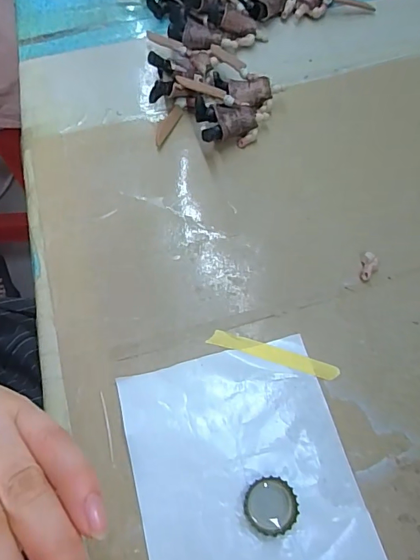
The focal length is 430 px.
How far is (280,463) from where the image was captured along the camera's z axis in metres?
0.244

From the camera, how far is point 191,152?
342 mm

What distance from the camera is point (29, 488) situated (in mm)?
143

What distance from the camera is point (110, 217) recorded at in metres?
0.318

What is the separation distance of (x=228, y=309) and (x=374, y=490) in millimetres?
134

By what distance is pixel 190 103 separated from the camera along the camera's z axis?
356 millimetres

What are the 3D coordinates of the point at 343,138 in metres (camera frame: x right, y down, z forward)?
(0.108, -0.114, 0.342)

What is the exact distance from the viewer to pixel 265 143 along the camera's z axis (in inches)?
13.59

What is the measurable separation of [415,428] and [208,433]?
12.2cm

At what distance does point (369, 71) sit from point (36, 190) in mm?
300

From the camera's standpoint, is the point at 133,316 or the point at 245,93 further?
the point at 245,93

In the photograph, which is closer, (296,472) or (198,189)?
(296,472)

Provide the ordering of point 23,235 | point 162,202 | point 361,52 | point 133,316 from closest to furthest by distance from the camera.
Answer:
1. point 133,316
2. point 162,202
3. point 361,52
4. point 23,235

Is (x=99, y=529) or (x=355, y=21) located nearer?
(x=99, y=529)

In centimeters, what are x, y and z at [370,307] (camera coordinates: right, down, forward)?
(10.7, 1.8, 28.3)

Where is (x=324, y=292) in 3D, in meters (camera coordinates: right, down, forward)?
(0.077, 0.008, 0.287)

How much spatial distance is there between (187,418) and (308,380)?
0.077 meters

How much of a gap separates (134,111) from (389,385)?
0.947 feet

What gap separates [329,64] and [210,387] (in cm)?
30.7

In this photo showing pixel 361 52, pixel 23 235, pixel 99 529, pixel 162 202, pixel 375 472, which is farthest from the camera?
pixel 23 235

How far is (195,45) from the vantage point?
37.7cm

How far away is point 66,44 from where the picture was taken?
1.327 feet

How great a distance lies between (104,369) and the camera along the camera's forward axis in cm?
26.8
